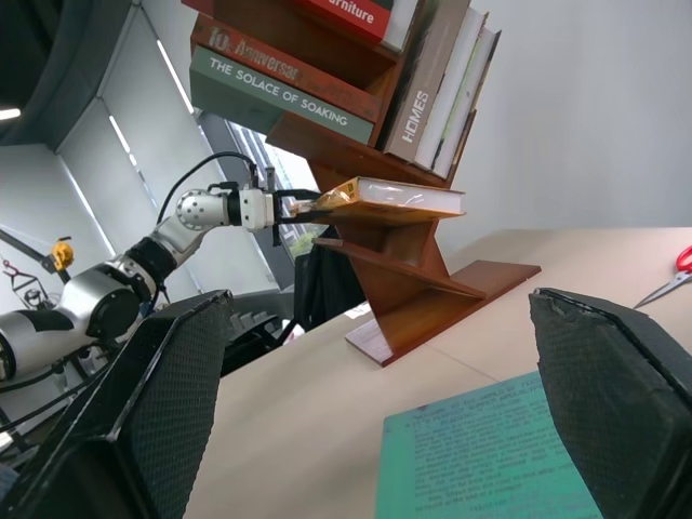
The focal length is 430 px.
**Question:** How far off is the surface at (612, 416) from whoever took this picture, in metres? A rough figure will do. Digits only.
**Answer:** 0.07

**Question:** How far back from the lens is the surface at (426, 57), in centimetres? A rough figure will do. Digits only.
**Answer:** 53

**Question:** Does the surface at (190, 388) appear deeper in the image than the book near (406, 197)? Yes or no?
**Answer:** no

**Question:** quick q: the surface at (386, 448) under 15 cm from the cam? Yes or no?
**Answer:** no

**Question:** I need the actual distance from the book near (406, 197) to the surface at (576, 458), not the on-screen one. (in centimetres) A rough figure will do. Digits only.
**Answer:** 43

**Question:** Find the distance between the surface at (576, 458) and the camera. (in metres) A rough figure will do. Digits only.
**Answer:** 0.08

